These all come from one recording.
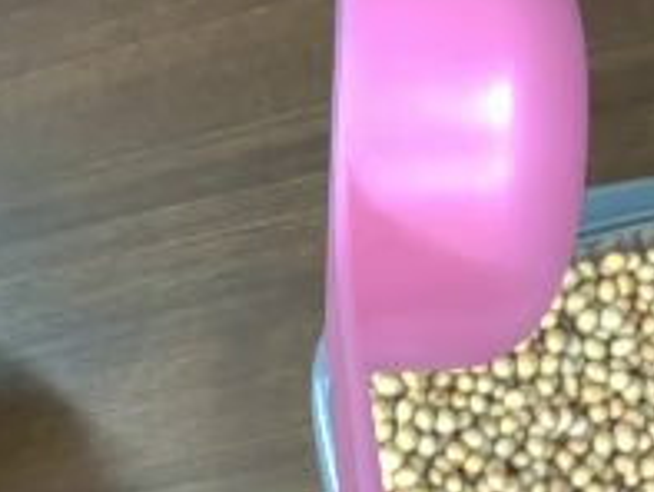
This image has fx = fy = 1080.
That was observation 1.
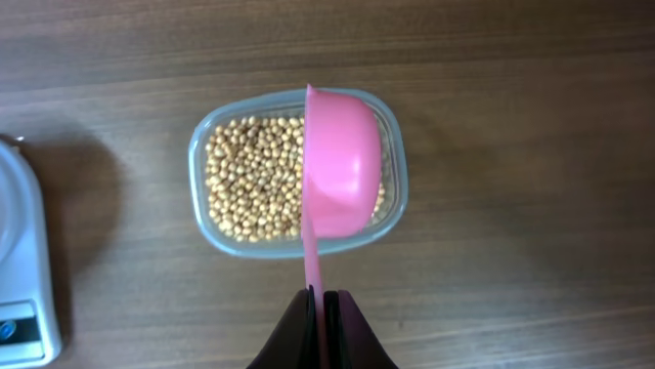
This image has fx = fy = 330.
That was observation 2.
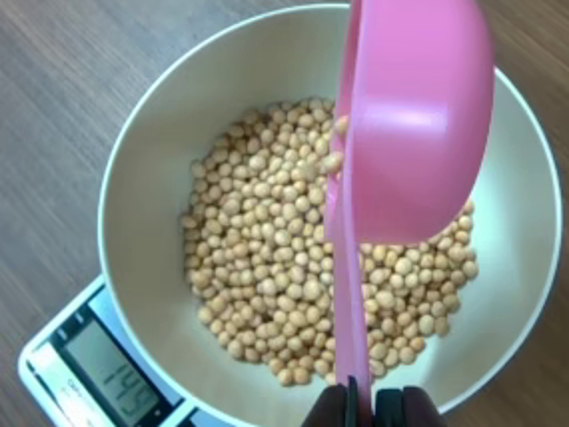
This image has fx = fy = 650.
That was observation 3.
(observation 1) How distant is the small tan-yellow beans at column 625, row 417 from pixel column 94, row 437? 7.5 inches
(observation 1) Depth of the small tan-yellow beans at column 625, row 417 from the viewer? 12.4 inches
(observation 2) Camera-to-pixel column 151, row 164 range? 12.4 inches
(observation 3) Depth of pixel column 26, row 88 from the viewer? 15.5 inches
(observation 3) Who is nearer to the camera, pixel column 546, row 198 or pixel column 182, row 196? Pixel column 546, row 198
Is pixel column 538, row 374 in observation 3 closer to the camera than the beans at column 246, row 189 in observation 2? No
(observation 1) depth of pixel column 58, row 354 15.9 inches
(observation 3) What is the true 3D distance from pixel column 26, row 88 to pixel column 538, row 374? 12.6 inches
